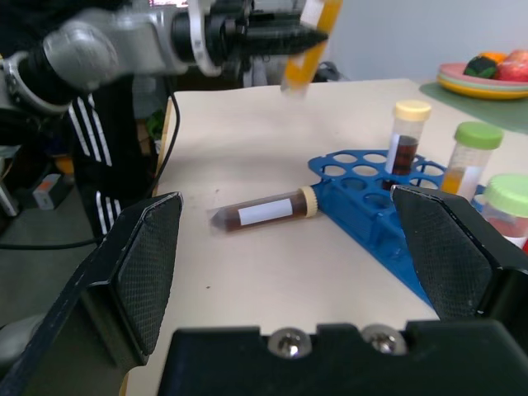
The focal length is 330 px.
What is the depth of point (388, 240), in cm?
28.2
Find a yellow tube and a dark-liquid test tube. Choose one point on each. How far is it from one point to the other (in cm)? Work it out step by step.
Yellow tube: pixel (301, 66), depth ~ 30.4 cm
Dark-liquid test tube: pixel (411, 113), depth ~ 30.6 cm
Offset across the image ~ 11.3 cm
Depth offset = 30.6 - 30.4 = 0.2 cm
Straight-line distance = sqrt(offset across the image**2 + depth offset**2) = sqrt(11.3**2 + 0.2**2) = 11.3 cm
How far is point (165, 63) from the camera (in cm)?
30.0
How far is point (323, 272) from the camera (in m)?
0.294
